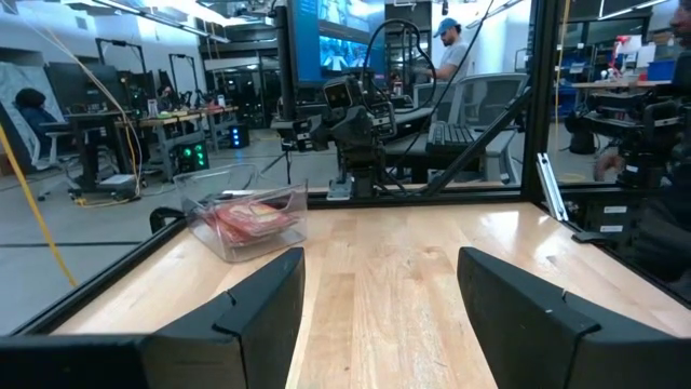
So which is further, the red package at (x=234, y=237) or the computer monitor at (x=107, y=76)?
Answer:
The computer monitor
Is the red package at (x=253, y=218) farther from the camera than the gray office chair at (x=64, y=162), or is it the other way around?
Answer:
The gray office chair
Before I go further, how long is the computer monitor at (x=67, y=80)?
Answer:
51.5 centimeters
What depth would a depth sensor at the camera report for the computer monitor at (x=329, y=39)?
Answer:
124.9 centimeters
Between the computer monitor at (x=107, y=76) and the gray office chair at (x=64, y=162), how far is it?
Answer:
121.3 centimeters
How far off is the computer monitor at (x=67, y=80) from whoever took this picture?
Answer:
400.2 centimeters
